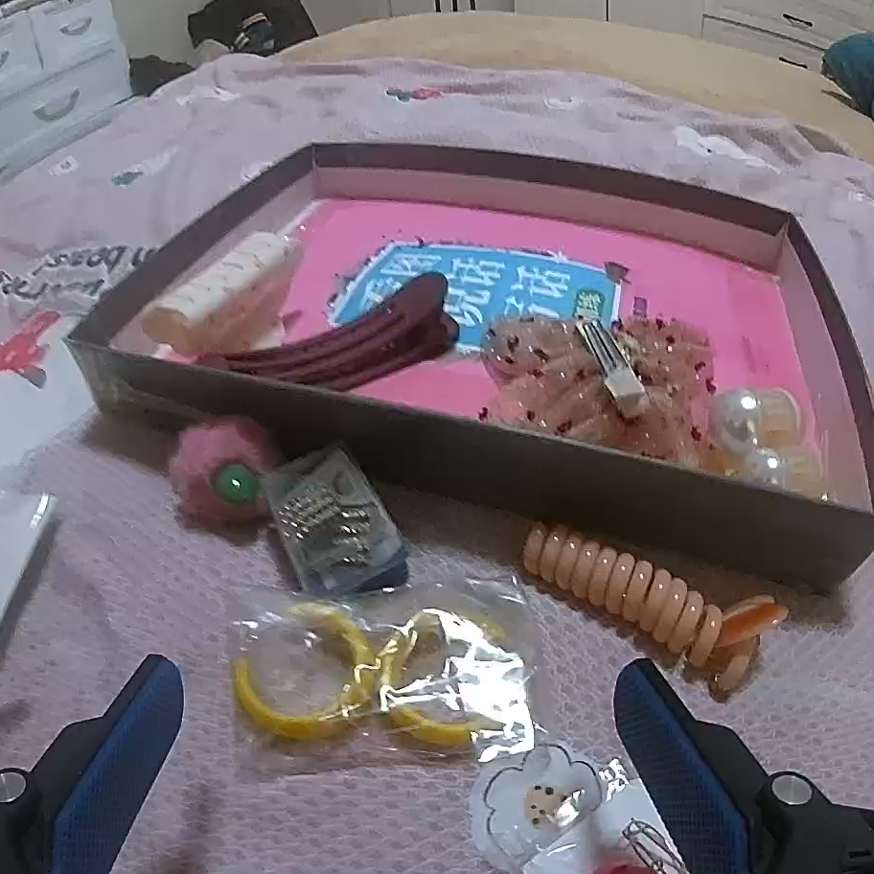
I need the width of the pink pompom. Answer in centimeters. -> 3.7
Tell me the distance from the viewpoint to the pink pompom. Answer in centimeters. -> 18.0
